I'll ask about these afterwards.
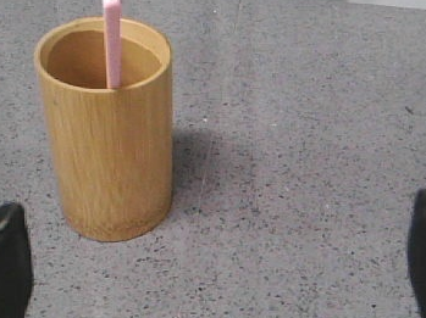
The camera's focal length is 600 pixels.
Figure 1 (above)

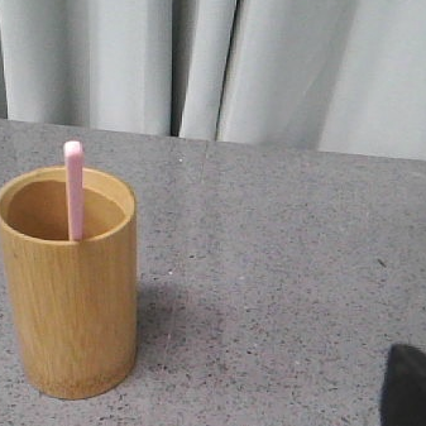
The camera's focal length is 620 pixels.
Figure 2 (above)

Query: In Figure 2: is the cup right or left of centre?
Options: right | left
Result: left
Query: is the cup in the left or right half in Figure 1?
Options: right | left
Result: left
